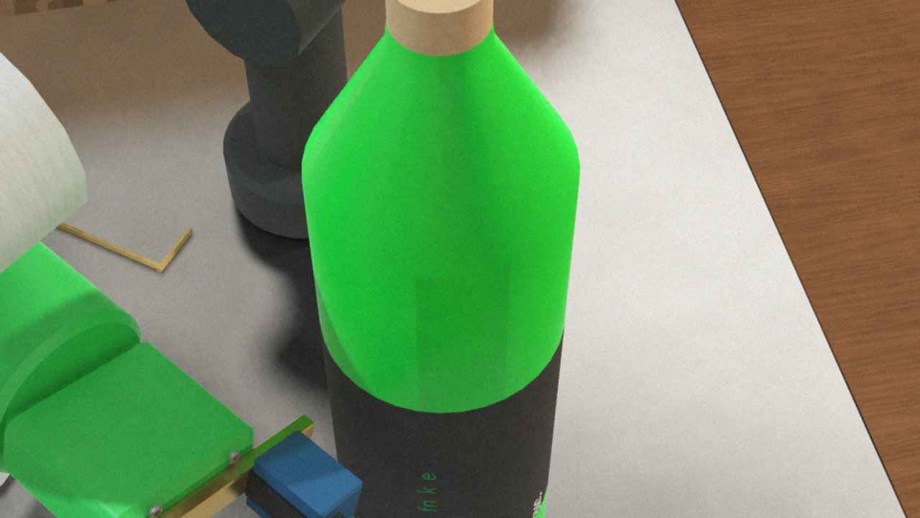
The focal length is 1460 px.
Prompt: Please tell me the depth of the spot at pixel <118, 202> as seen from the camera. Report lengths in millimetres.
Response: 752 mm

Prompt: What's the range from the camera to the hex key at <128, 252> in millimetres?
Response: 728 mm

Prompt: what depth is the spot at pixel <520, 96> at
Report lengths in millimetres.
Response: 427 mm

